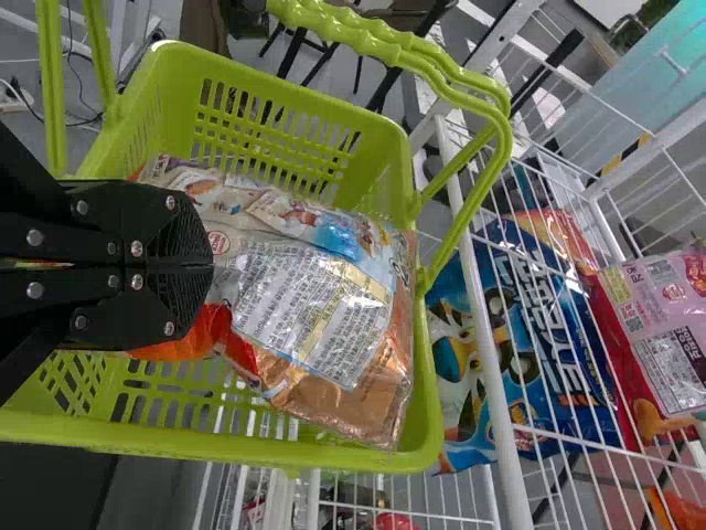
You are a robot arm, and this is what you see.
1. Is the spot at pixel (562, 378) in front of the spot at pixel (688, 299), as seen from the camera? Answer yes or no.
No.
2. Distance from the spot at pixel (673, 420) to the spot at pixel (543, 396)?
0.112 metres.
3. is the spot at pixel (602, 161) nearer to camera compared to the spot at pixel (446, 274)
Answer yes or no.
No.
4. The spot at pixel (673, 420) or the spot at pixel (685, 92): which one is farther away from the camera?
The spot at pixel (685, 92).
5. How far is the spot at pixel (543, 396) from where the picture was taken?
0.410 metres.
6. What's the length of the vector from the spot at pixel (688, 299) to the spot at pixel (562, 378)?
0.129 metres.
